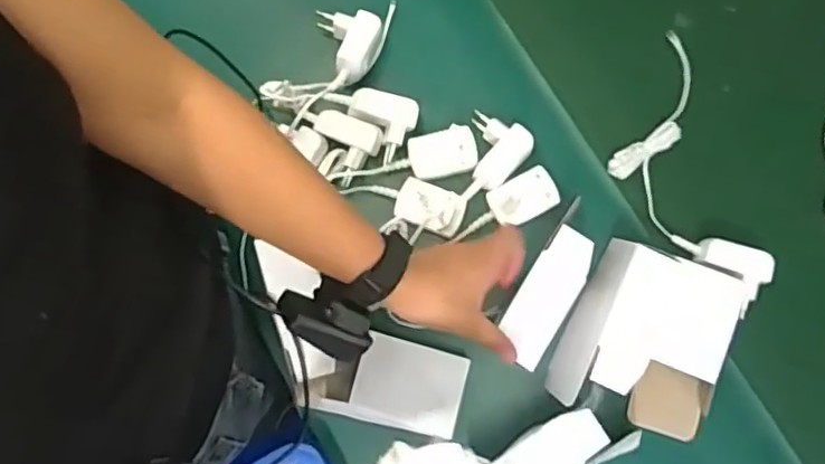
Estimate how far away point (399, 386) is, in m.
0.530
